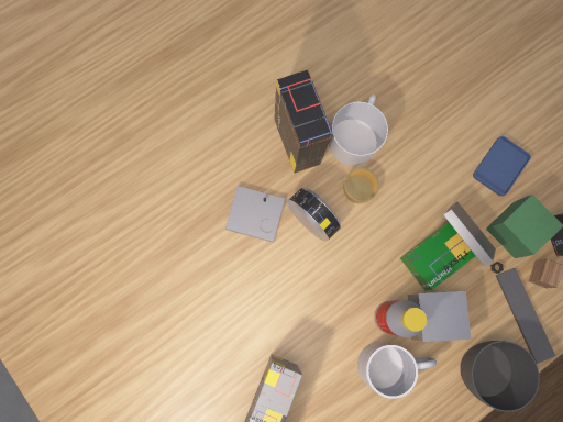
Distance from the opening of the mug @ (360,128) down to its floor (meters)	0.067
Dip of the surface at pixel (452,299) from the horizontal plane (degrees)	0
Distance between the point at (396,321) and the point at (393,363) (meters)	0.129
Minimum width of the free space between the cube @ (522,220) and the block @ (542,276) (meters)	0.024
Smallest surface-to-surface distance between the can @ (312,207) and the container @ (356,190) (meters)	0.044
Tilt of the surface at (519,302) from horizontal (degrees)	0
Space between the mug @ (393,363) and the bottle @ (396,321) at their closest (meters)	0.013
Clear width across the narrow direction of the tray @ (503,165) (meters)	0.057
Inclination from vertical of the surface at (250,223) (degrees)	90
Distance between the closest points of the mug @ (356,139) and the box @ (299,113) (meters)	0.021
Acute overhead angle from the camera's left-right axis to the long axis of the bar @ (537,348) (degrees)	69
